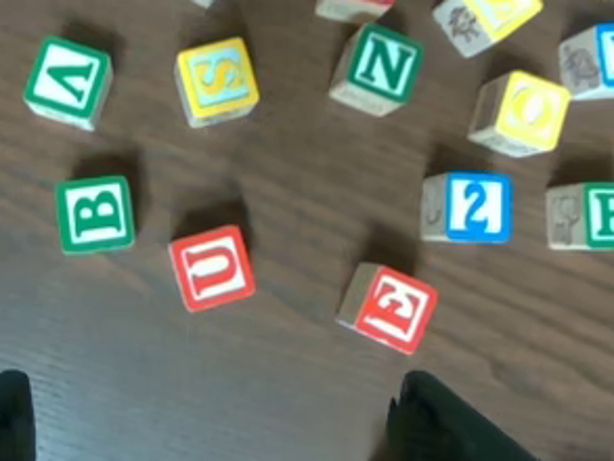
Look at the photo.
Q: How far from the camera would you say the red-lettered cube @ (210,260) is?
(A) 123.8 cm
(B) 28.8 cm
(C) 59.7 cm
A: B
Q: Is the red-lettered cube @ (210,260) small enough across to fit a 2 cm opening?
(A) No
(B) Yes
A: A
